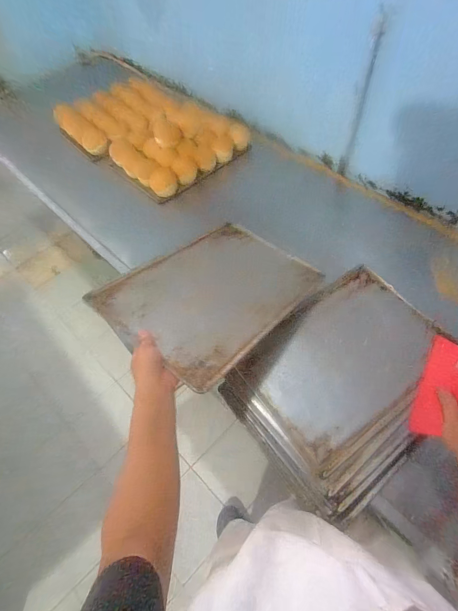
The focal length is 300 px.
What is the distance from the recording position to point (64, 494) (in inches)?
65.05

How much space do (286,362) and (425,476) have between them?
1.150ft

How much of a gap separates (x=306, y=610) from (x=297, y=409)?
1.396 feet

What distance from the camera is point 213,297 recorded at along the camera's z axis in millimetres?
675

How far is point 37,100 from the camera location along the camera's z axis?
1.651 m

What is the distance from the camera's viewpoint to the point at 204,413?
4.693ft

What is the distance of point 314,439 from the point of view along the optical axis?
0.556 meters

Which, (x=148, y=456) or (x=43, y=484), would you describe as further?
(x=43, y=484)

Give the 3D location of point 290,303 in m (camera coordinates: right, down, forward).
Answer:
(0.141, 0.002, 0.656)

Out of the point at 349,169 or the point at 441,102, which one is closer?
the point at 441,102

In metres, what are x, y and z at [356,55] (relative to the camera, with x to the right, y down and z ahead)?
(0.366, -0.692, 0.892)

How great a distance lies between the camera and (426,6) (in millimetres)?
729

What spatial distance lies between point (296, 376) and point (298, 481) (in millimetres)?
214

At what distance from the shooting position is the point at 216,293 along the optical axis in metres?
0.686

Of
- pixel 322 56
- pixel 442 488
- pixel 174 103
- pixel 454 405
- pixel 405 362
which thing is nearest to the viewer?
pixel 454 405

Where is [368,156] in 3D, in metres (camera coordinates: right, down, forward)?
(0.472, -0.486, 1.016)

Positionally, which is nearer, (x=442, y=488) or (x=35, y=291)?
(x=442, y=488)

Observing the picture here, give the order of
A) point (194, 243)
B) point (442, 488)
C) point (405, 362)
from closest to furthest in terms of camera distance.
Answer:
point (442, 488)
point (405, 362)
point (194, 243)

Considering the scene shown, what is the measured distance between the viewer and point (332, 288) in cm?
76.6

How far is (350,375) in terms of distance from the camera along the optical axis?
0.635 meters

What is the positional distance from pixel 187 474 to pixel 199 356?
3.381 ft

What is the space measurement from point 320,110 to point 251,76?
0.380 m

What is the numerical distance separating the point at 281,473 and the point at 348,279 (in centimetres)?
51.2
